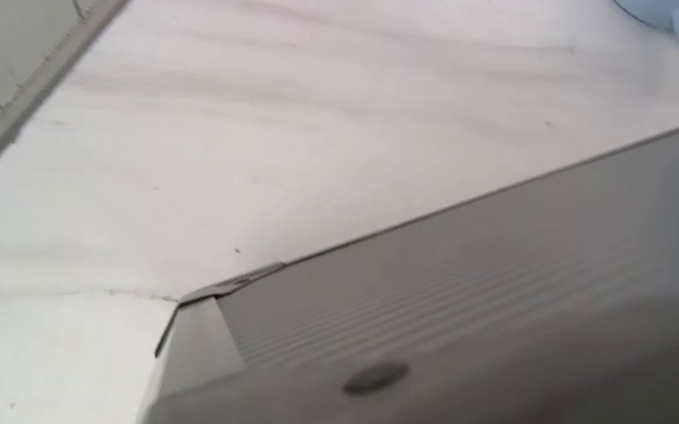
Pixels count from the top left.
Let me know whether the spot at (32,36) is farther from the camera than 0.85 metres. no
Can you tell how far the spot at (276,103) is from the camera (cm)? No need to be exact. around 33 centimetres
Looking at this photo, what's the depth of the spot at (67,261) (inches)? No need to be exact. around 11 inches
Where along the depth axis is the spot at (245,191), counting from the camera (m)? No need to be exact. around 0.30 metres
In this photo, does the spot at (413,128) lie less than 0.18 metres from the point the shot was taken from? no
